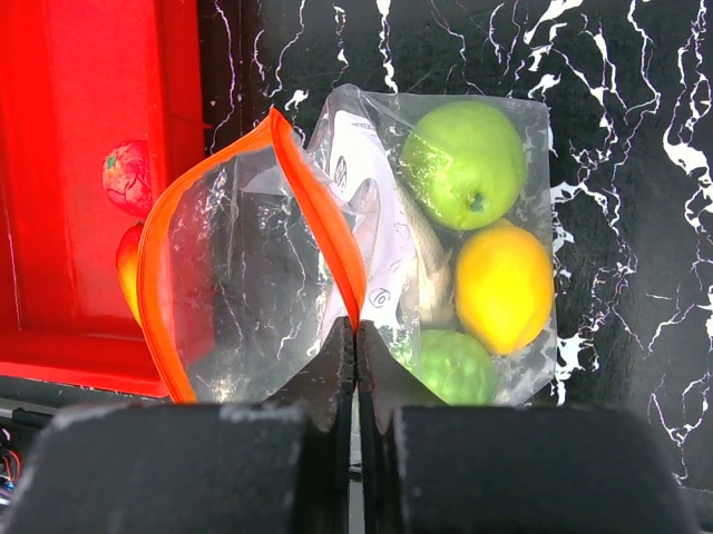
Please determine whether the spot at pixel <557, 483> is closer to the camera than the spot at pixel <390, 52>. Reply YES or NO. YES
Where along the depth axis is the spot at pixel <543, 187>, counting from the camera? around 31.1 centimeters
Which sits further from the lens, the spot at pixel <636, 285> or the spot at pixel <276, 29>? the spot at pixel <276, 29>
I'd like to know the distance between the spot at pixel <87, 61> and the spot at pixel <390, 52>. around 30.2 centimeters
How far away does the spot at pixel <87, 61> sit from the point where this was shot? around 41.7 centimeters
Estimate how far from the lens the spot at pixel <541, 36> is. around 30.0 centimeters
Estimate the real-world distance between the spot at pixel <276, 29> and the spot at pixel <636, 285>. around 34.0 centimeters
